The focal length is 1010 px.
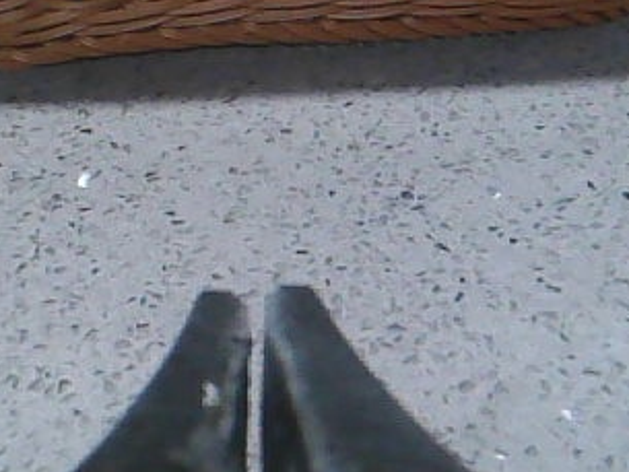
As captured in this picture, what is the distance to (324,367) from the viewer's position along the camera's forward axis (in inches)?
3.63

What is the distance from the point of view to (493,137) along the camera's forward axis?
0.230m

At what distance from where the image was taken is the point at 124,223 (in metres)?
0.206

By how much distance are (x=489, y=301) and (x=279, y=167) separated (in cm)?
5.6

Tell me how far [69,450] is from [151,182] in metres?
0.068

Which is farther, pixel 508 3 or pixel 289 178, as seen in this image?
pixel 508 3

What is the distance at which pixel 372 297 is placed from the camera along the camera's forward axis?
191 millimetres

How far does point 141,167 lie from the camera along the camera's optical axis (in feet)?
0.722

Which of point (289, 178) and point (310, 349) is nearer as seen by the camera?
point (310, 349)

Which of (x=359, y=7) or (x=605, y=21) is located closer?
(x=359, y=7)

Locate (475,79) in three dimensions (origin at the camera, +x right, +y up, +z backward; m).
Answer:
(0.039, 0.038, -0.248)

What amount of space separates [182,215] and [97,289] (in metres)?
0.025

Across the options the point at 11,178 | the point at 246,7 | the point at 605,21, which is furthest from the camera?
the point at 605,21

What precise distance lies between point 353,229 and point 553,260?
3.9 cm

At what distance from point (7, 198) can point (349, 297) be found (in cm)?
7.6

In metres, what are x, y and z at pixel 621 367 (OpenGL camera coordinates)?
(0.052, -0.022, -0.180)

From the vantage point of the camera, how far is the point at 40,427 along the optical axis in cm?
16.8

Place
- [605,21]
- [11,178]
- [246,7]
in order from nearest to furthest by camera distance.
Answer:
[11,178], [246,7], [605,21]

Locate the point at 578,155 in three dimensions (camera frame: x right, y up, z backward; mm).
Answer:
(57, 18, -225)

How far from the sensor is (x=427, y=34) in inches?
10.06

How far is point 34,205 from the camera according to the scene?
0.210 m

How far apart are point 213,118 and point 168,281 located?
0.054 meters

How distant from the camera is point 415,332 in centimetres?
18.5
